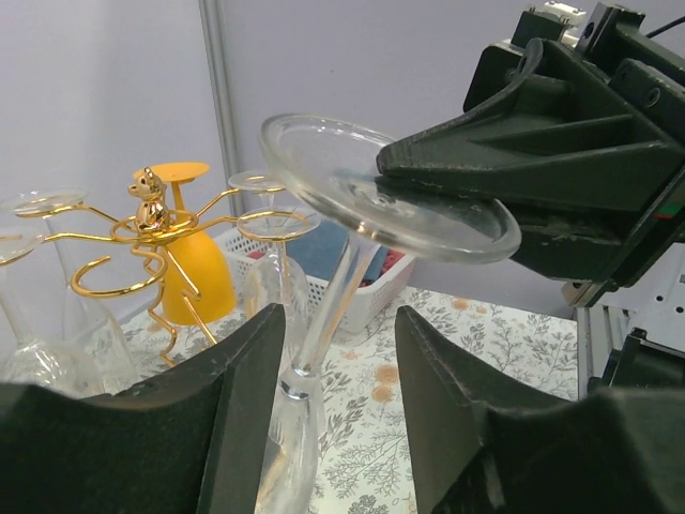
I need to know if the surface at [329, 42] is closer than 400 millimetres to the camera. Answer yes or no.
no
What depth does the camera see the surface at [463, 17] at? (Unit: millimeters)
642 millimetres
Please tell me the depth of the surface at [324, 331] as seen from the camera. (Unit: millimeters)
131 millimetres
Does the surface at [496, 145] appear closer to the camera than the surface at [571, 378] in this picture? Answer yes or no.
yes
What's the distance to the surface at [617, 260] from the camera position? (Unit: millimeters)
133 millimetres
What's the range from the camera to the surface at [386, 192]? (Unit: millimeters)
108 millimetres
